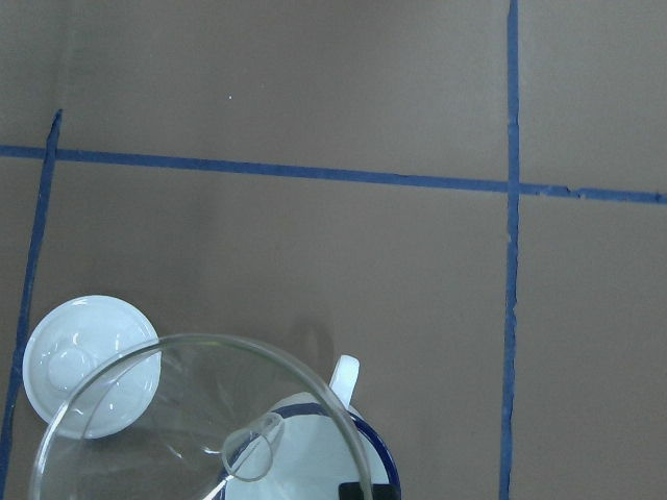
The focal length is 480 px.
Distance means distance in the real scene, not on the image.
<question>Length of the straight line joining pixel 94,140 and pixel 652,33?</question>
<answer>51.5 cm</answer>
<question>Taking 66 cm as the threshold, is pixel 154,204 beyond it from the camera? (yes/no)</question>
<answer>No</answer>
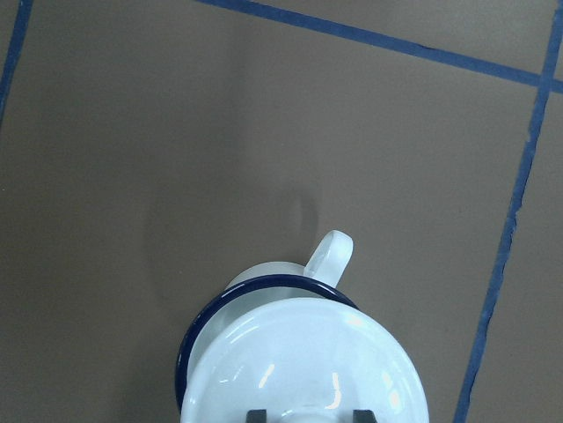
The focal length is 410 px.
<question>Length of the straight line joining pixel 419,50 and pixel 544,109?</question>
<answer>10.9 cm</answer>
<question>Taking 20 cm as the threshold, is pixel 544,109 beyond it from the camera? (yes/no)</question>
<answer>Yes</answer>
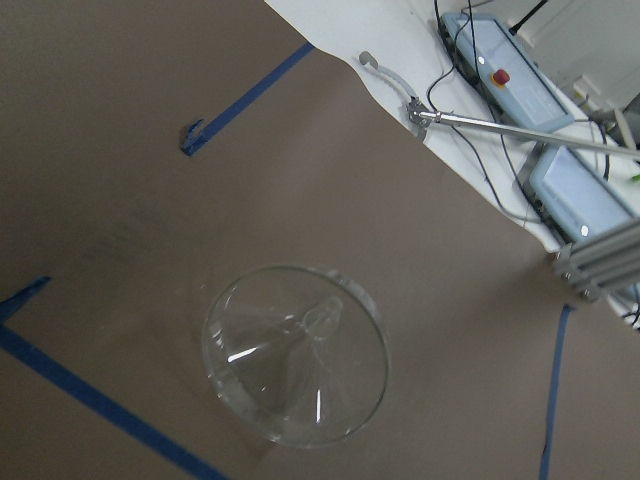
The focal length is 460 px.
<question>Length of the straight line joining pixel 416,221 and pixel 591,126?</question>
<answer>86.1 cm</answer>
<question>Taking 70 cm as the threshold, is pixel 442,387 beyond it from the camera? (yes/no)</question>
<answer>No</answer>
